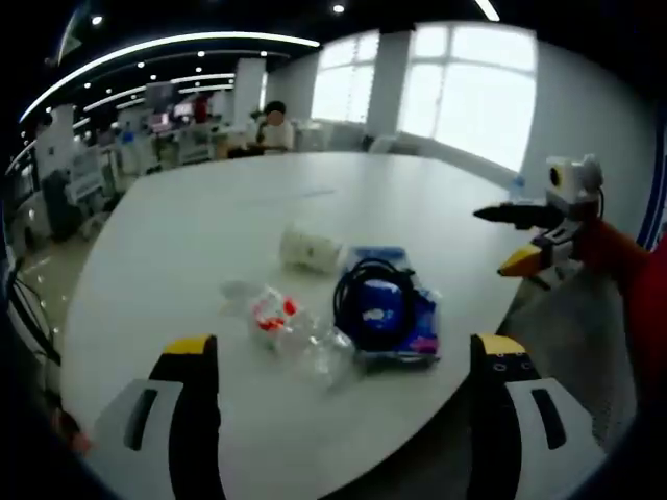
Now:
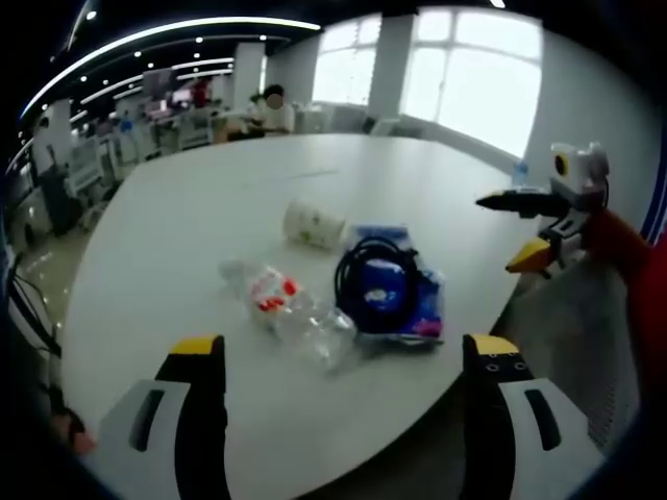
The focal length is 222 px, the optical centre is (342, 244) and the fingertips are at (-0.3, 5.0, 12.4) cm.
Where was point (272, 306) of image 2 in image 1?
[272, 325]
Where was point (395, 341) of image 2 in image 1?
[393, 358]
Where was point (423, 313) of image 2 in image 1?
[420, 331]
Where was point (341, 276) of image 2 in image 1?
[339, 297]
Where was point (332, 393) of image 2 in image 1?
[331, 408]
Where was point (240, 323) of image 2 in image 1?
[240, 340]
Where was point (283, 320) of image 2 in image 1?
[284, 339]
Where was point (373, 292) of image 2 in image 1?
[371, 311]
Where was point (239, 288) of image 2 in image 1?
[239, 307]
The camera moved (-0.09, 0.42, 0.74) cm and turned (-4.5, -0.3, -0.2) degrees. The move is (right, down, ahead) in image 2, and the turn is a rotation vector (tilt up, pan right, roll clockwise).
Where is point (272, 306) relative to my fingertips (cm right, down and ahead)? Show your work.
Same point in image 1: (272, 325)
Lens distortion: small
Without the rotation = (272, 325) rotated by (4.5, 0.3, 0.2) degrees = (275, 305)
Parallax in x = 275 - 272 = 3 px, too small to triangulate
Depth by eye ≈ 19.4 cm
Right of the camera ≈ -6.6 cm
Down from the camera ≈ 5.7 cm
From the fingertips = (right, down, depth) - fingertips = (-6.6, 5.7, 19.4) - (-0.3, 5.0, 12.4) = (-6.3, 0.7, 7.0) cm
Between the fingers? no
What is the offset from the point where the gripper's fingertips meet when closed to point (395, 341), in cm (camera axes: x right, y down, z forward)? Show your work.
Same point in image 1: (393, 358)
Lens distortion: too large to triangulate
Depth by eye ≈ 21.0 cm
Right of the camera ≈ 5.5 cm
Down from the camera ≈ 10.0 cm
From the fingertips = (right, down, depth) - fingertips = (5.5, 10.0, 21.0) - (-0.3, 5.0, 12.4) = (5.8, 5.0, 8.6) cm
Between the fingers? no
